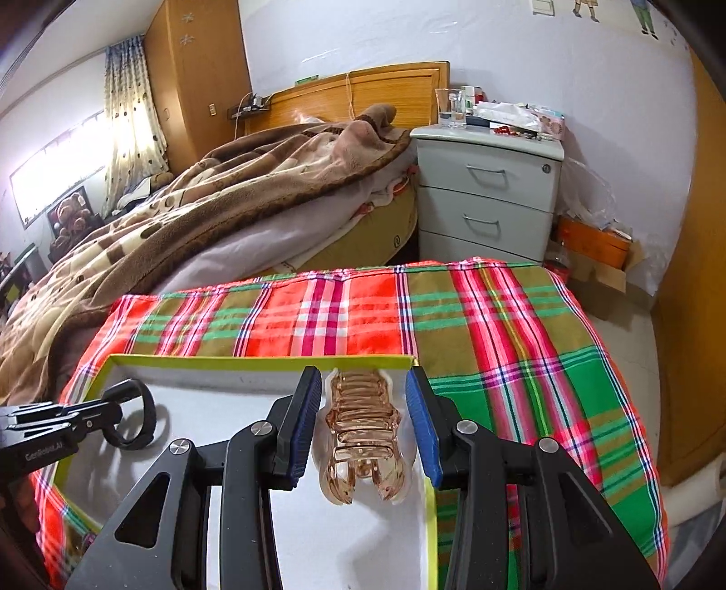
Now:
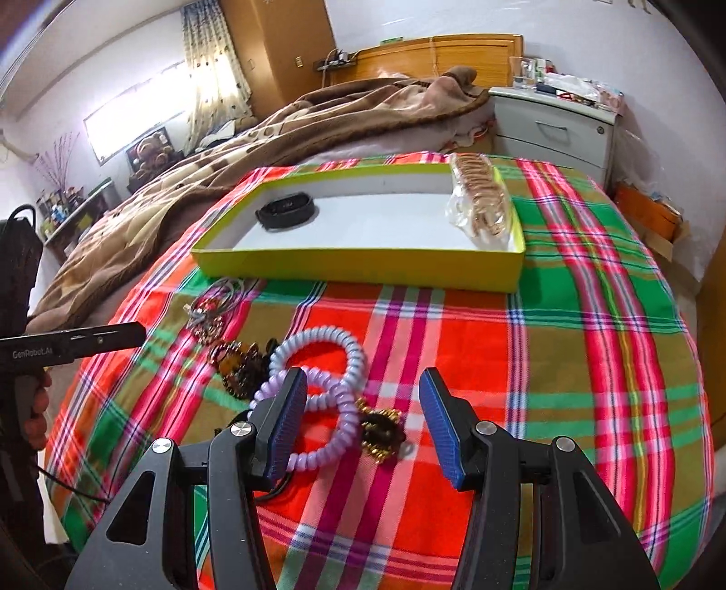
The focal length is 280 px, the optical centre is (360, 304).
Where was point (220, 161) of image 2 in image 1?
[117, 247]
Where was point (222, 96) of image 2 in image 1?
[139, 150]
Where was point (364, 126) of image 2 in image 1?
[255, 205]
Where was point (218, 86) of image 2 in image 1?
[135, 138]
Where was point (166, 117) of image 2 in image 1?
[86, 173]
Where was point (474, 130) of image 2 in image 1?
[394, 183]
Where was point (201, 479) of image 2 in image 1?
on the gripper
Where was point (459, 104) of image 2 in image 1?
[375, 155]
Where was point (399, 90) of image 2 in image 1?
[308, 140]
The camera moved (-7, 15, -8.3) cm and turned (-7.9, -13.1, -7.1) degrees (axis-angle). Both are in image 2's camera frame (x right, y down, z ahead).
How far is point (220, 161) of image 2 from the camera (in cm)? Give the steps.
In image 1: (117, 247)
Lens distortion: too large to triangulate
Estimated depth ≈ 76.9 cm
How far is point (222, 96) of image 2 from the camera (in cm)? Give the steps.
In image 1: (139, 150)
Lens distortion: too large to triangulate
Estimated depth ≈ 175.0 cm
